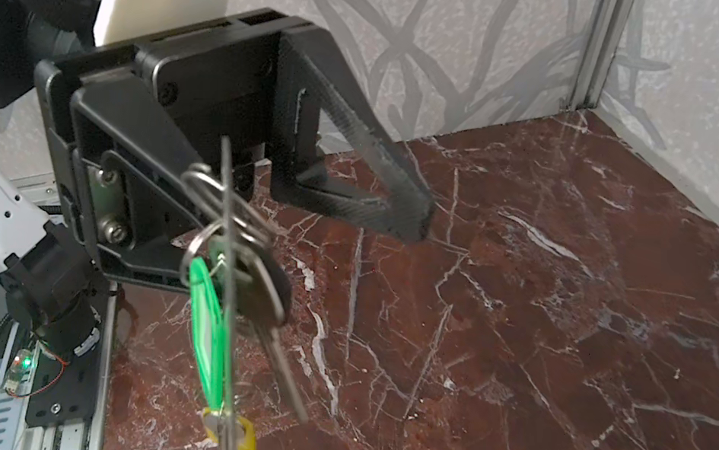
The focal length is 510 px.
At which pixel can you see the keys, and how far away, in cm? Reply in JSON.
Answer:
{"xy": [268, 305], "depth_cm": 12.6}

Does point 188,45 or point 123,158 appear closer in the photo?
point 123,158

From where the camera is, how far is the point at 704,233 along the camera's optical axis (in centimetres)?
70.2

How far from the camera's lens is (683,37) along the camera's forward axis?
0.755m

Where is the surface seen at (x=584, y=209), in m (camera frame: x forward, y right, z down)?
(0.724, 0.262, -0.020)

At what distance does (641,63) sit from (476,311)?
1.463 feet

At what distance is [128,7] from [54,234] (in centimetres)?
38.7

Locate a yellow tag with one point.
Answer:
(244, 440)

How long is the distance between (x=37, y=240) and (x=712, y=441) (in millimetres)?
617

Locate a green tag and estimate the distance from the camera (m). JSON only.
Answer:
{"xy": [207, 339], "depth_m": 0.112}

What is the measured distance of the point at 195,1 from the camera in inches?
6.70

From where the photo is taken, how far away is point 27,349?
52.8 cm

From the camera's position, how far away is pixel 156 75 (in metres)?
0.150

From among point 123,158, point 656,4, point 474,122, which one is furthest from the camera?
point 474,122

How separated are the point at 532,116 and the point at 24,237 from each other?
798 mm

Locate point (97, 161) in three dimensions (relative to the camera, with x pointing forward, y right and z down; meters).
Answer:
(0.138, -0.078, -0.018)

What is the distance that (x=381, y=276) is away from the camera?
634 millimetres

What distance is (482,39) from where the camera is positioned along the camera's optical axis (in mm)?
823

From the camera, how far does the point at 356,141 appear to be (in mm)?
171

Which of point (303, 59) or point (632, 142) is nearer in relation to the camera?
point (303, 59)
